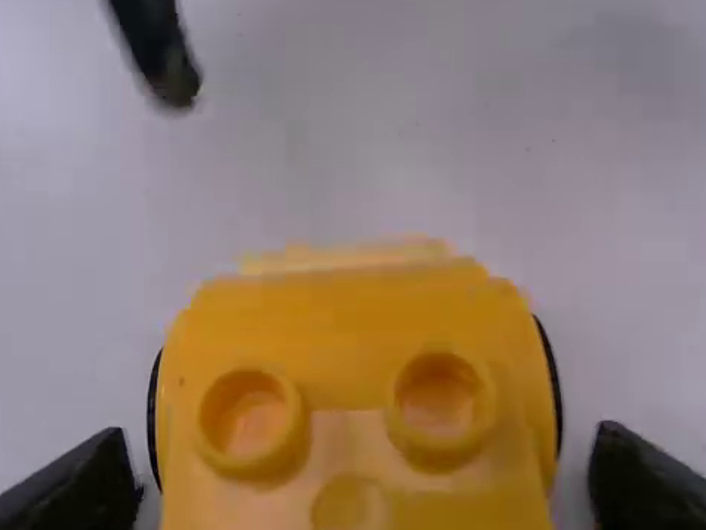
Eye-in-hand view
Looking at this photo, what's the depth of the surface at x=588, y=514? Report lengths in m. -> 0.100 meters.
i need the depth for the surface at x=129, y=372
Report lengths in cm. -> 11.9 centimeters.
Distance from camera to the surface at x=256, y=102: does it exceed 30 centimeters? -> No.
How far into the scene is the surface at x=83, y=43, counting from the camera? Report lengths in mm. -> 176 millimeters.
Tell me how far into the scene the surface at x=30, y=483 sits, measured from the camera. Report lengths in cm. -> 7.4 centimeters.
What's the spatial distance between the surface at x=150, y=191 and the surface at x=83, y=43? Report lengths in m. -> 0.068 meters.
